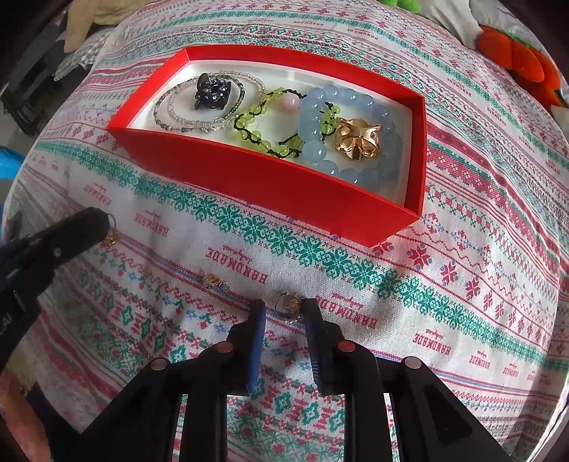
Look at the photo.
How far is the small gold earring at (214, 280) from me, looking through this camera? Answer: 122 millimeters.
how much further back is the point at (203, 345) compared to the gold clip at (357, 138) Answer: 23 millimeters.
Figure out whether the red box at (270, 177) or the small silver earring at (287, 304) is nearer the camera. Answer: The red box.
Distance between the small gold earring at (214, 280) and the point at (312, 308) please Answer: 58 millimeters.
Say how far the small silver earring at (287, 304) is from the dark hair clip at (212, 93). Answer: 128 millimeters.
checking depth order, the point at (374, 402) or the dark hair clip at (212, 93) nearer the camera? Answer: The point at (374, 402).
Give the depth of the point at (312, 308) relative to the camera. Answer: 105 millimeters.
